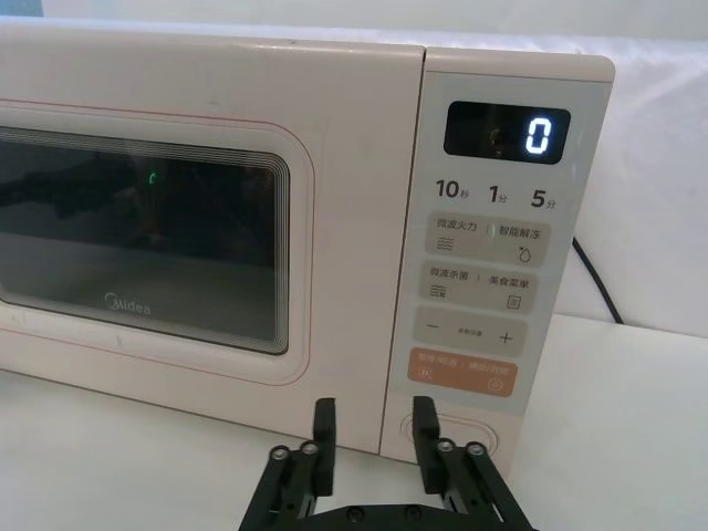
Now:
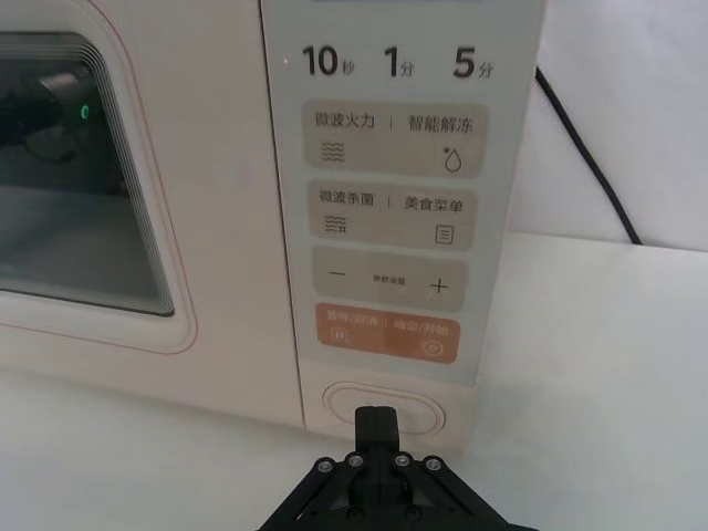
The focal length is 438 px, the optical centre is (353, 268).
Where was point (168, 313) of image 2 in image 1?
[279, 352]
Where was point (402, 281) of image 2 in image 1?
[479, 333]
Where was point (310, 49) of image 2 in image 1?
[441, 181]
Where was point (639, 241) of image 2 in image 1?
[621, 321]
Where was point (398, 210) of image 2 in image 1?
[484, 284]
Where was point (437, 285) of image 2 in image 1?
[504, 337]
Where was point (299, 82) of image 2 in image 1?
[430, 199]
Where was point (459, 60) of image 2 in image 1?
[535, 197]
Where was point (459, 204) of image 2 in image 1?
[526, 282]
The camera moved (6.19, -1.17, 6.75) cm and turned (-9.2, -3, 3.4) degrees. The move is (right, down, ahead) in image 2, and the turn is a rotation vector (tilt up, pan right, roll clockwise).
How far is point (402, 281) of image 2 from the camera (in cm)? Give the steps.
Same point in image 1: (479, 333)
Lens distortion: small
With the camera's turn undone = (479, 333) rotated by (9.2, 3, -3.4) degrees = (505, 254)
Shift in x = 505 - 402 = 103 px
Pixels from centre = 505 - 353 = 152 px
Depth = (focal length * move right - pixels from centre * move ahead) / shift = (438 * 6.19 - 152 * 6.75) / 103 = (2711.22 - 1026) / 103 = 1685.22 / 103 = 16.4 cm
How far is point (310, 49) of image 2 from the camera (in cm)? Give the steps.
Same point in image 1: (441, 181)
Lens distortion: small
With the camera's turn undone = (441, 181) rotated by (9.2, 3, -3.4) degrees = (462, 97)
Shift in x = 462 - 310 = 152 px
Pixels from centre = 462 - 353 = 109 px
Depth = (focal length * move right - pixels from centre * move ahead) / shift = (438 * 6.19 - 109 * 6.75) / 152 = (2711.22 - 735.75) / 152 = 1975.47 / 152 = 13.0 cm
